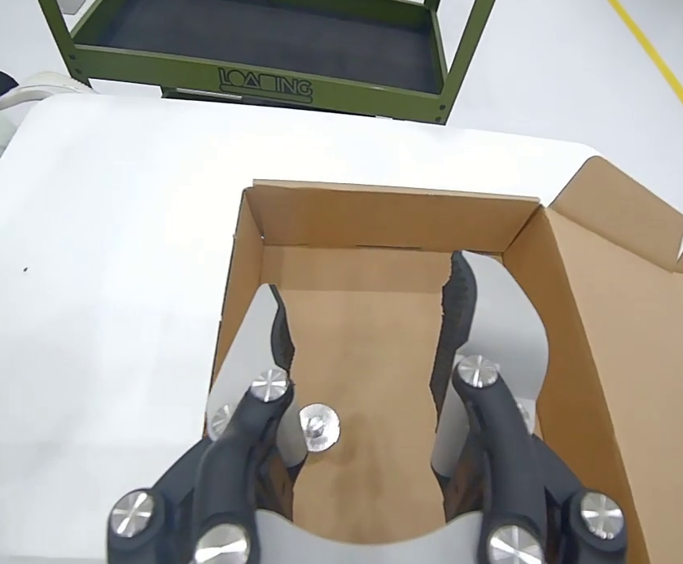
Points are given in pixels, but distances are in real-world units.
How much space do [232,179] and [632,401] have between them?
348 millimetres

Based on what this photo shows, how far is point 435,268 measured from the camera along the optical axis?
1.036ft

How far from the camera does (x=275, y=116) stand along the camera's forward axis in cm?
39.8

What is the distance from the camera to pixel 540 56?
5.174ft

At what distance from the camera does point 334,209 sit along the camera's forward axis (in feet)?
0.934

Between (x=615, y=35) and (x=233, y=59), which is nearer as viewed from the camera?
(x=233, y=59)

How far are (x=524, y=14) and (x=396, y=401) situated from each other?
7.278 feet

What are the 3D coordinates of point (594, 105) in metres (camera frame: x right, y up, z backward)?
(1.021, 0.722, -1.449)

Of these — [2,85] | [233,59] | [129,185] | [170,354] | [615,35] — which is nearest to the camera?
[170,354]

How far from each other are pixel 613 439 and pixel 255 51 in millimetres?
840

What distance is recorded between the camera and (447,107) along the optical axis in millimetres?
680

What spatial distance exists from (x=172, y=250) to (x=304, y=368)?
143 millimetres

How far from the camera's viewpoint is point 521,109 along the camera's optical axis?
1359mm

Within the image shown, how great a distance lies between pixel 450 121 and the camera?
1284 mm

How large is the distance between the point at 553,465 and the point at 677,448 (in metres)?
0.223

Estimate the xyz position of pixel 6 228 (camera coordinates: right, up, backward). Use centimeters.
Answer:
(-26.2, 4.2, -32.5)

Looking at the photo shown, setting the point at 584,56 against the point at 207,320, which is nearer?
the point at 207,320

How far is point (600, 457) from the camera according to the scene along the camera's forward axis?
19.9 centimetres

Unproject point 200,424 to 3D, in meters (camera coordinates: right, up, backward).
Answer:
(-0.089, -0.091, -0.257)

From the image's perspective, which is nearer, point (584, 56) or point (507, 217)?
point (507, 217)

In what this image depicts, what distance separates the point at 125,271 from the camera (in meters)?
0.309

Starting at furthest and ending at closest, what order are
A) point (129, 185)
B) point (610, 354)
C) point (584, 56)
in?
point (584, 56)
point (129, 185)
point (610, 354)

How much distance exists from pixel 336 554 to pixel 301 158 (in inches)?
13.94
